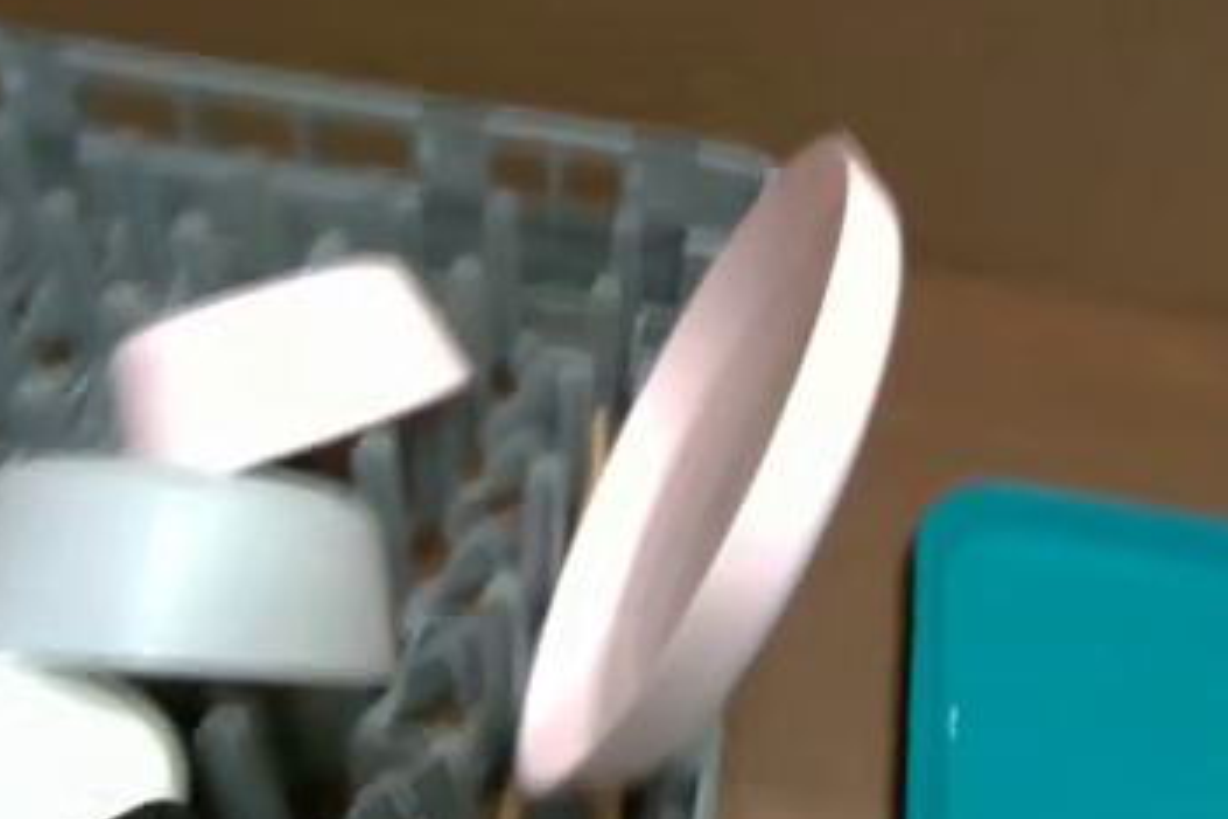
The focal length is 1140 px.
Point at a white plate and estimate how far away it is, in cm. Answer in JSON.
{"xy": [701, 446], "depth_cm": 36.5}
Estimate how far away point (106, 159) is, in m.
0.496
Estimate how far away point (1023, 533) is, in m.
0.489
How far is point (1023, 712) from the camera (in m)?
0.417
